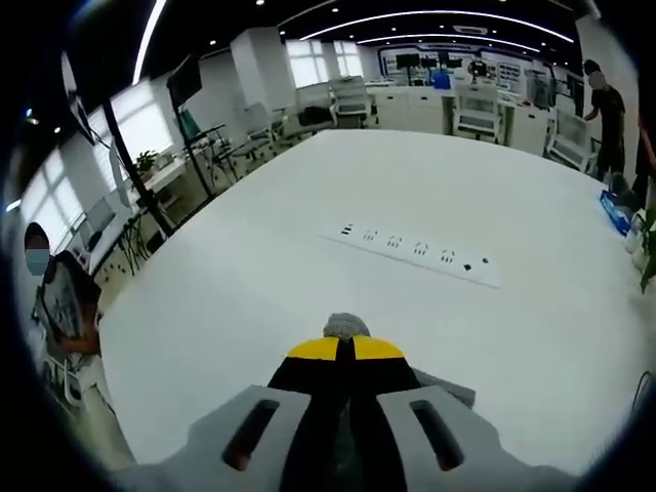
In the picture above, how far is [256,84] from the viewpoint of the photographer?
118.05 inches

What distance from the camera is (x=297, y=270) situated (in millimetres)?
331

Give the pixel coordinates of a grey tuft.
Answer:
(346,326)

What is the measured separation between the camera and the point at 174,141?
9.296ft

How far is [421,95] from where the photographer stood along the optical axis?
182.2 centimetres

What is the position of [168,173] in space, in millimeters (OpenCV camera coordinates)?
(-1521, -602, 1431)

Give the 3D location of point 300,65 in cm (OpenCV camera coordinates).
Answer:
(-90.2, -426.7, 391.3)

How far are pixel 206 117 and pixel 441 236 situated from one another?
14.992ft

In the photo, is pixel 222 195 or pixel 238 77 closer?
pixel 222 195

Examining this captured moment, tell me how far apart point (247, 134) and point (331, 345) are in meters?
3.443

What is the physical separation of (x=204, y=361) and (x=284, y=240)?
254 mm

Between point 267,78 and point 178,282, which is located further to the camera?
point 267,78

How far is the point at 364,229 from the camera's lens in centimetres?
37.1

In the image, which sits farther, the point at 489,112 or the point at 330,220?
the point at 489,112

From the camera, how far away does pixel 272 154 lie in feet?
10.293

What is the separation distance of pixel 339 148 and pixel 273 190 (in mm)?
300

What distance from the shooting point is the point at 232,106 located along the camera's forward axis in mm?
3412

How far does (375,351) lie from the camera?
0.094 meters
